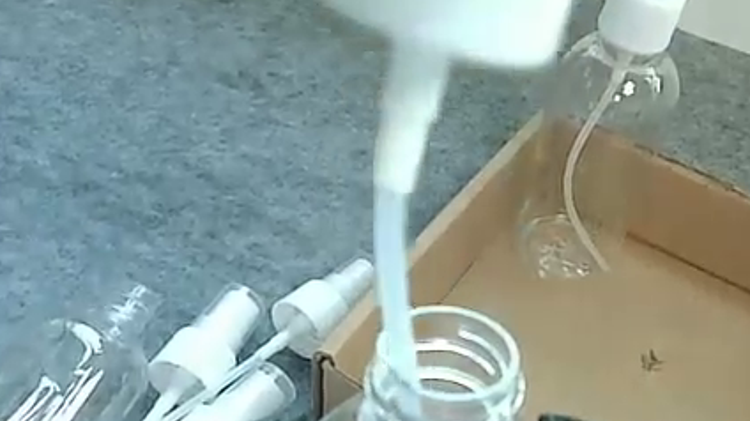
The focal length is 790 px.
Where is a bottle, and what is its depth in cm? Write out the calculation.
Pixel: (616, 84)
Edges: (561, 62), (673, 108)
Span in pixels = sqrt((673 - 561)^2 + (108 - 62)^2) = 121 px
Actual span ≈ 4.0 cm
Depth = focal length * actual span / span in pixels = 790 * 4.0 / 121 = 26.1 cm
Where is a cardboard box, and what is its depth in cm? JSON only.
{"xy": [742, 349], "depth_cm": 30.0}
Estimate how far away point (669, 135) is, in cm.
38.6
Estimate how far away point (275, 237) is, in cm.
31.2
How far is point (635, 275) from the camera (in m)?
0.318
